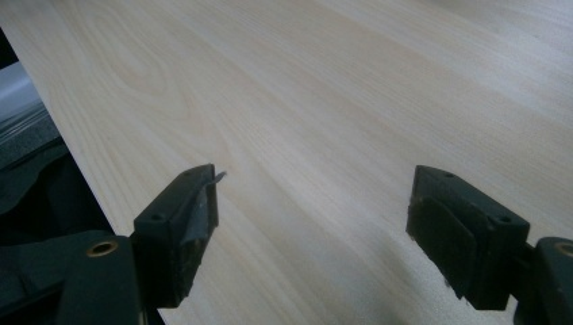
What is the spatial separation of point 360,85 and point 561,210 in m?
0.107

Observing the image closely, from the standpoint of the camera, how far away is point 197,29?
0.214 meters

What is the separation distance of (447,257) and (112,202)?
149 millimetres

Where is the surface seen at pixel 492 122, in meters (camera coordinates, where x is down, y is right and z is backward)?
(-0.020, 0.104, -0.146)

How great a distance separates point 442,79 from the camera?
164 mm

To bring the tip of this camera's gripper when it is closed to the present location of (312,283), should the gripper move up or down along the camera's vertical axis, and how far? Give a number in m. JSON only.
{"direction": "down", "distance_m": 0.043}

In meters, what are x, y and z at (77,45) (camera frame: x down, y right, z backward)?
(-0.089, -0.159, -0.222)

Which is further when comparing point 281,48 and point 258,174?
point 281,48

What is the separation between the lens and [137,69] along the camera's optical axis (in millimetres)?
199

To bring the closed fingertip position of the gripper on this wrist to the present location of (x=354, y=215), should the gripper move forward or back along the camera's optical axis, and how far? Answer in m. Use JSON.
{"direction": "forward", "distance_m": 0.018}

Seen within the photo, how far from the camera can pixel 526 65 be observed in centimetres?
16.2

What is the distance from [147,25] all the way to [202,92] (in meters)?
0.095

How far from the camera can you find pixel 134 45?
0.702 ft

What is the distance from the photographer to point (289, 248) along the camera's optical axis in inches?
5.00

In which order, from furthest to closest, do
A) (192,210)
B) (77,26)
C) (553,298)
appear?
(77,26) → (192,210) → (553,298)

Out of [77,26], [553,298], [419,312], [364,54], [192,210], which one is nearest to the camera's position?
[553,298]

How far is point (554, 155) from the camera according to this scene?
13.4 centimetres

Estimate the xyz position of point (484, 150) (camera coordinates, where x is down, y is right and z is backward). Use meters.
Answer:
(-0.005, 0.095, -0.139)

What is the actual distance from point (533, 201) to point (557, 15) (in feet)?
0.433

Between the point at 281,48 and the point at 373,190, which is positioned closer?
the point at 373,190

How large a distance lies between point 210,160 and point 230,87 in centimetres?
5.2

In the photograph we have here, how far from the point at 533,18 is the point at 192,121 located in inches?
8.50

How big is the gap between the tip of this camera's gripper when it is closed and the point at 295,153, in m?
0.040

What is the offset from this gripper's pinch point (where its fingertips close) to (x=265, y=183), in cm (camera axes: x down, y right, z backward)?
(0.4, -1.9, -3.2)

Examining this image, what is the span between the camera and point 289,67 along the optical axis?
18.3 centimetres

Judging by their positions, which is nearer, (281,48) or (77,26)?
(281,48)

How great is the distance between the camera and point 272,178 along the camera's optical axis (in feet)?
0.476
